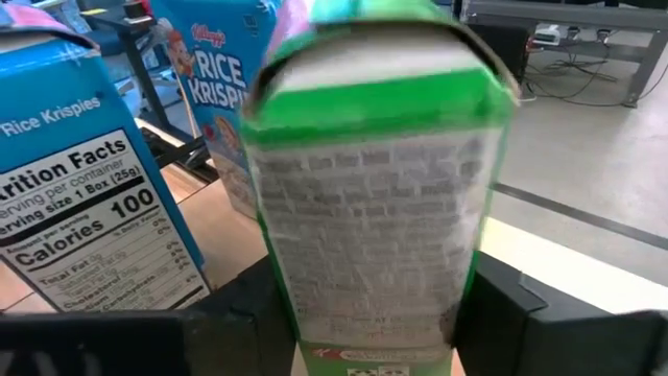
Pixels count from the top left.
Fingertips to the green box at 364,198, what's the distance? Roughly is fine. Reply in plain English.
Measured from the fingertips, the green box at 364,198 is 56 millimetres away.
